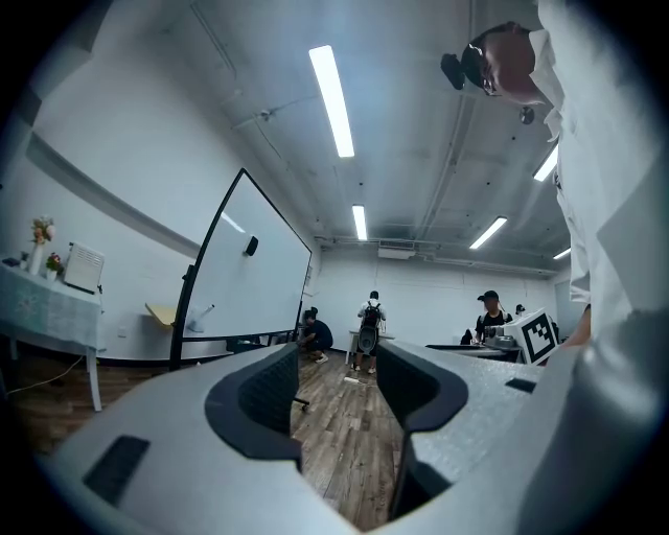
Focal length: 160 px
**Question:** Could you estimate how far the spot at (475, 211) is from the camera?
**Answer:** 276.8 centimeters

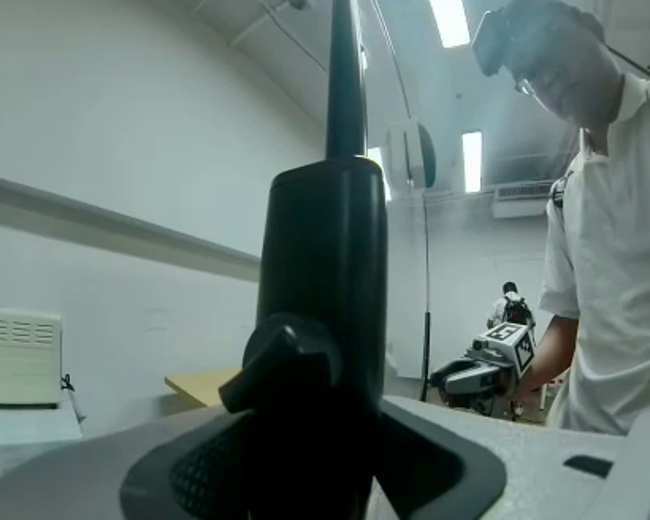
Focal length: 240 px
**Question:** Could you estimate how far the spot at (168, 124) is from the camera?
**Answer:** 112.4 centimeters

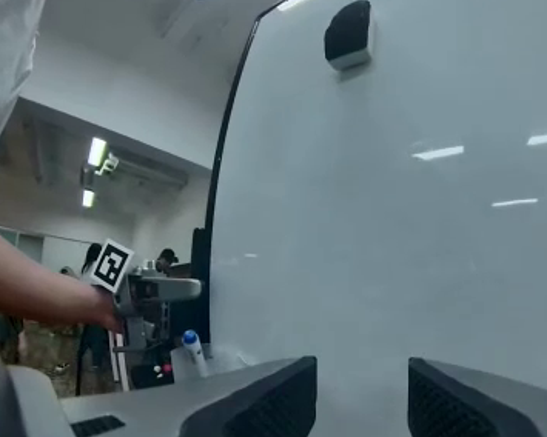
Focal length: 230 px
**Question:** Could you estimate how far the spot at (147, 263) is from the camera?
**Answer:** 39.0 centimeters

